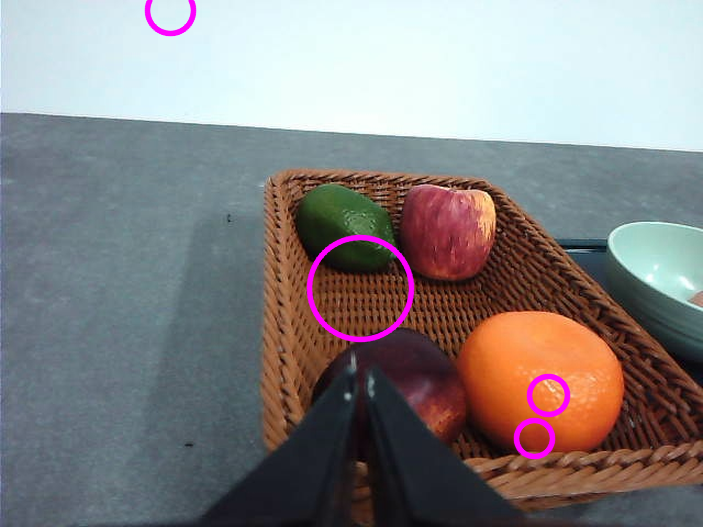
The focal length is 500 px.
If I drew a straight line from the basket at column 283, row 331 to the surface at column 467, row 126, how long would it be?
60.2 centimeters
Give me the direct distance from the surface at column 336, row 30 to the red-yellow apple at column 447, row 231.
42.0 centimeters
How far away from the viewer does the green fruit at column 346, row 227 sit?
34.9 centimeters
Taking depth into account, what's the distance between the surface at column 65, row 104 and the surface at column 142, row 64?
11.2 centimeters
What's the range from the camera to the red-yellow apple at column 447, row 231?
34.1 centimeters
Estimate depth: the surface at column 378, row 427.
9.5 centimeters
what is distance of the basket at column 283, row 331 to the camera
22.7 centimeters
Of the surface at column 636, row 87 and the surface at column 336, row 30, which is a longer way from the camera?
The surface at column 636, row 87
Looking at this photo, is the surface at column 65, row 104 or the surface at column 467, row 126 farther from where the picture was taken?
The surface at column 467, row 126
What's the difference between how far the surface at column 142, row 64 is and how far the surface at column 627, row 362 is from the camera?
36.7 centimeters
